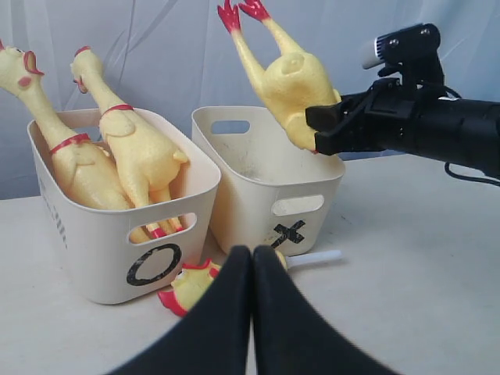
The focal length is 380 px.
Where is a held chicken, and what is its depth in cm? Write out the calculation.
Location: (293, 86)
Edge pixels: (253, 87), (304, 50)
Apparent span = sqrt((304 - 253)^2 + (87 - 50)^2) = 63 px
True span ≈ 7.2 cm
Distance from the camera = focal length * true span / apparent span = 380 * 7.2 / 63 = 43.4 cm
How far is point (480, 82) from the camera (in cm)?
112.8
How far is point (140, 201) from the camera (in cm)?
47.4
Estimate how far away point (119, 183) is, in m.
0.49
